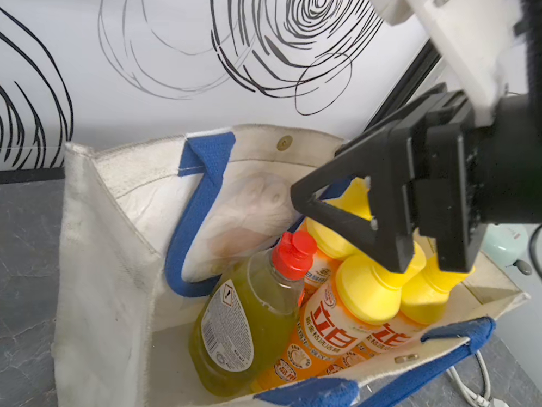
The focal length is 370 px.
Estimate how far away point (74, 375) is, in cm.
31.1
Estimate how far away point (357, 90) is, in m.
0.704
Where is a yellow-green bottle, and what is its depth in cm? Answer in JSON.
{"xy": [231, 325], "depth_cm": 32.3}
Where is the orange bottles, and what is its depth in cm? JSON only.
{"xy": [332, 330], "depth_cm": 28.8}
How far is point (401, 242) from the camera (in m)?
0.180
